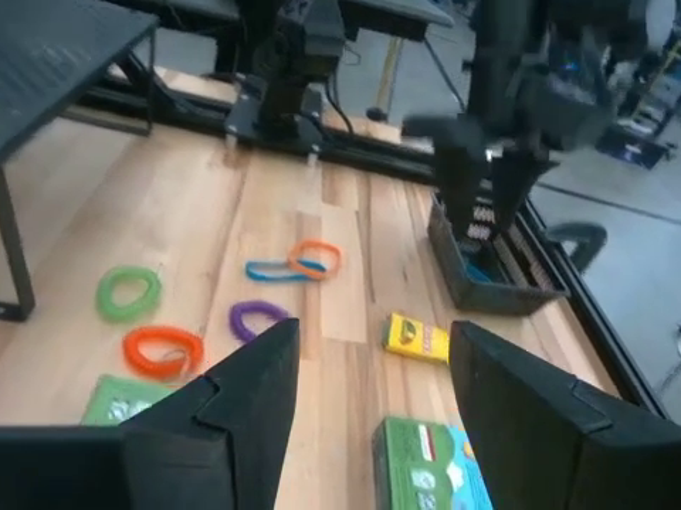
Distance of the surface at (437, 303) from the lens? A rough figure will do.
From the lens, the surface at (437, 303) is about 46 centimeters away.
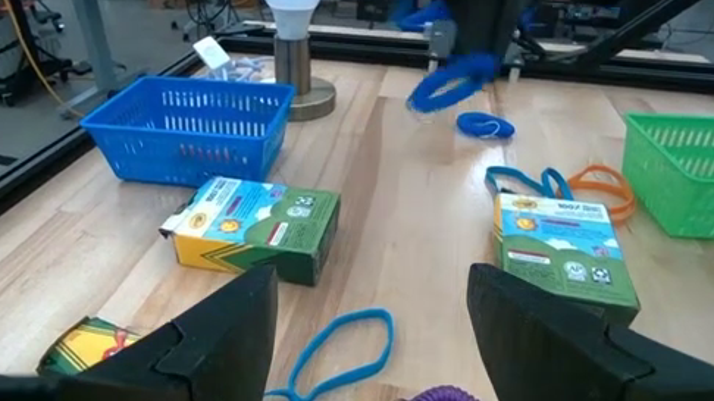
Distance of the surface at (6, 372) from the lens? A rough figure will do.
From the lens, the surface at (6, 372) is about 24 centimeters away.
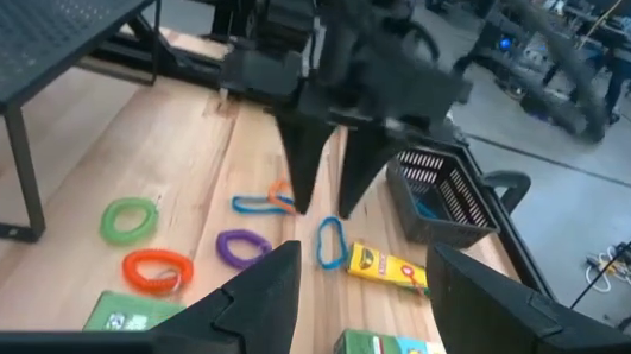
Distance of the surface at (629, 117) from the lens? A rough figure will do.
From the lens, the surface at (629, 117) is about 500 centimeters away.
